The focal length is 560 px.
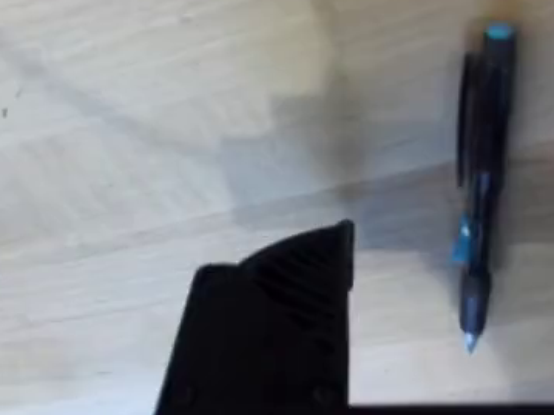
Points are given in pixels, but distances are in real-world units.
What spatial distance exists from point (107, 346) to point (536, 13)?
227 mm

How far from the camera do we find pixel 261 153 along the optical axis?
202 millimetres

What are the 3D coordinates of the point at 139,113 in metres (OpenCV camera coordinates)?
(-0.046, -0.032, 0.200)

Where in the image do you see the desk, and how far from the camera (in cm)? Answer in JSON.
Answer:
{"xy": [53, 113], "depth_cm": 20.4}

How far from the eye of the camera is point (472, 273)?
214 mm

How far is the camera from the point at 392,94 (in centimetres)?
18.2

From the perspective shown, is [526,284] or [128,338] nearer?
[526,284]

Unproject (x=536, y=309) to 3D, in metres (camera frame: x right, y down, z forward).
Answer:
(0.110, 0.044, 0.228)

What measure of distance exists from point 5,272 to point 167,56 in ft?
0.415

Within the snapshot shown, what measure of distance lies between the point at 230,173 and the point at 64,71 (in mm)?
63

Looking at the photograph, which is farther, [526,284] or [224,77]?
[526,284]

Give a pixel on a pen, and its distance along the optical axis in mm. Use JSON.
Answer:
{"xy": [482, 182], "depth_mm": 191}

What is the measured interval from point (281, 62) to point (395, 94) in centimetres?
3.9

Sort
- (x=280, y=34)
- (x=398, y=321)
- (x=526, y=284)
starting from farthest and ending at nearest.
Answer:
(x=398, y=321), (x=526, y=284), (x=280, y=34)

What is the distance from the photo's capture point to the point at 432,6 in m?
0.165

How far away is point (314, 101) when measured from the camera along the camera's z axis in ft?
0.616

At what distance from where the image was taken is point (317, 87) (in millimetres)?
185

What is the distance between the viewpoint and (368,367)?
26.1 centimetres

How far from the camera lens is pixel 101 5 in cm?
18.0
